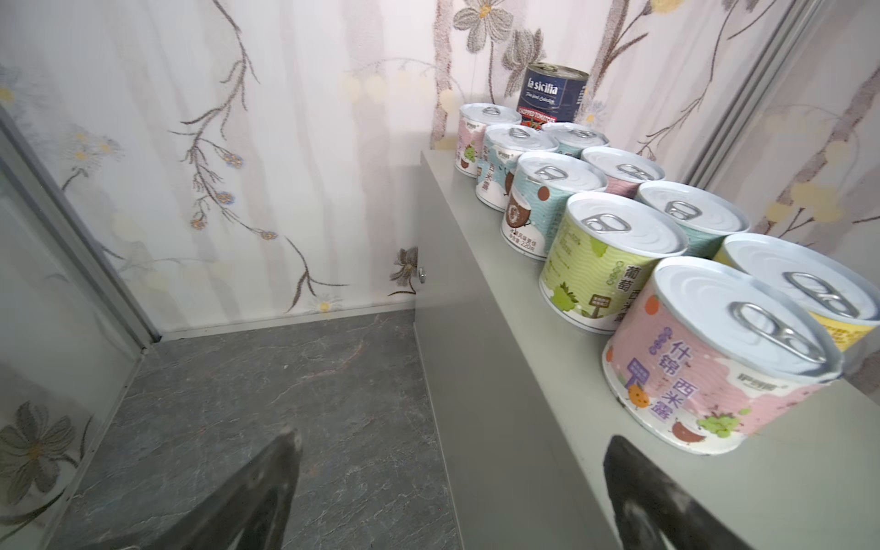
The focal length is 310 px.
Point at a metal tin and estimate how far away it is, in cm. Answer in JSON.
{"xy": [716, 354], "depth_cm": 12.6}
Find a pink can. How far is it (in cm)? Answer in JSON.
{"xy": [628, 168], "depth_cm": 27.9}
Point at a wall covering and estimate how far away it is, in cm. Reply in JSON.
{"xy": [227, 129], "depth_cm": 44.0}
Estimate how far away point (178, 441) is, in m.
0.443
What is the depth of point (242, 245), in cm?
54.4
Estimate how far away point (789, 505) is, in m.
0.140
